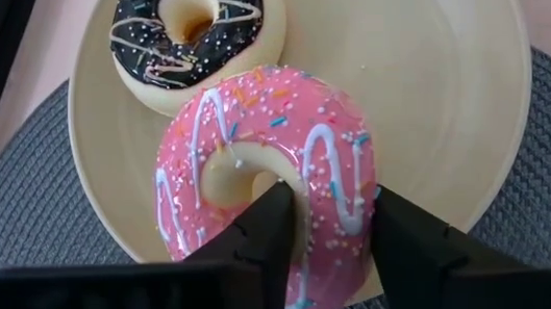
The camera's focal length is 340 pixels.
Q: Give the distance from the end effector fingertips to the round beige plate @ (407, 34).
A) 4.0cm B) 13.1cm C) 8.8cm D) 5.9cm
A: C
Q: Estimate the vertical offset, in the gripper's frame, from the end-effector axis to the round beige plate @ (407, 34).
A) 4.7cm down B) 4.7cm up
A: B
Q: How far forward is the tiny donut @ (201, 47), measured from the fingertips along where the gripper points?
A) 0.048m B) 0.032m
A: A
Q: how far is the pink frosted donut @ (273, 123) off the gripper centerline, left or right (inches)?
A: 0.7in to the left
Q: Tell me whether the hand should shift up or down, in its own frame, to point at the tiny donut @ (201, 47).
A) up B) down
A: A
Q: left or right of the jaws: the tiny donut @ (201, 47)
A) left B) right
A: A
